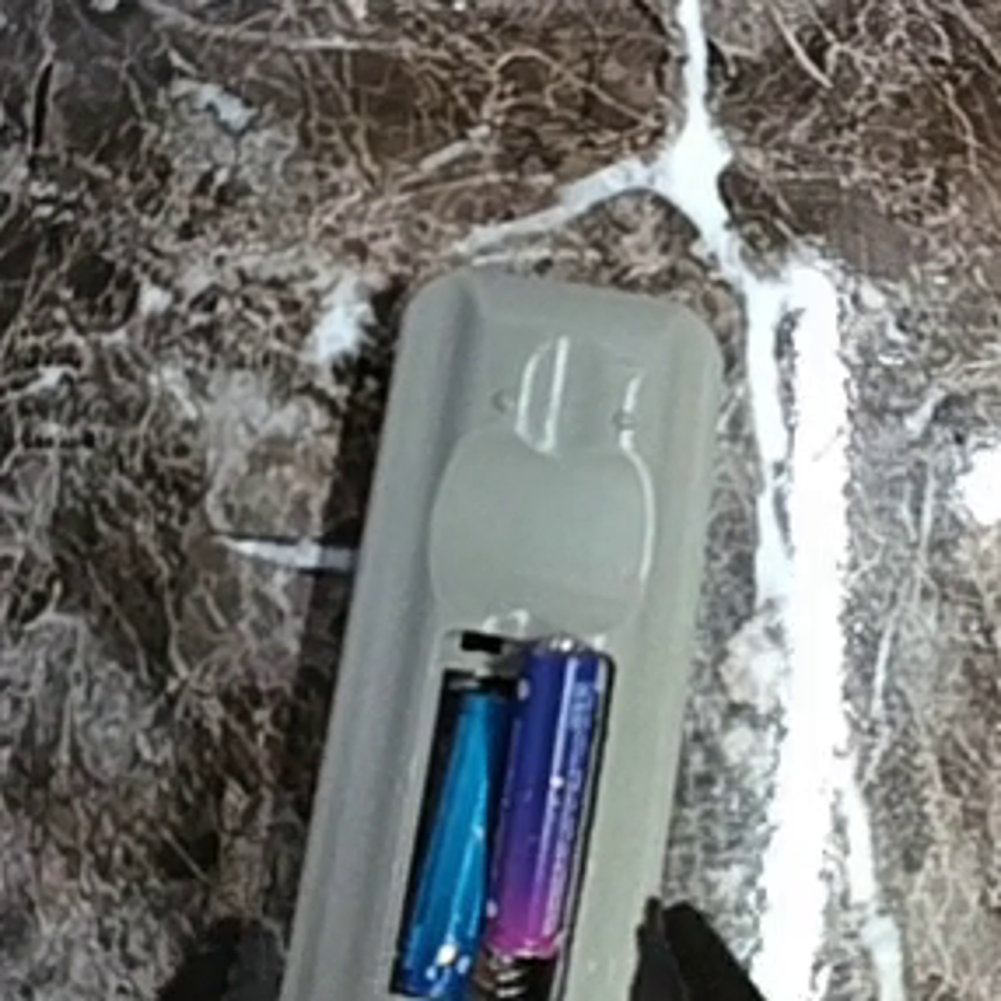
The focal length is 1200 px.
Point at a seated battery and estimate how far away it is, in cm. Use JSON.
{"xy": [523, 610], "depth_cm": 15.7}
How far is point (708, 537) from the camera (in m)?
0.18
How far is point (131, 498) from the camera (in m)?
0.18
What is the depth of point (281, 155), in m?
0.20
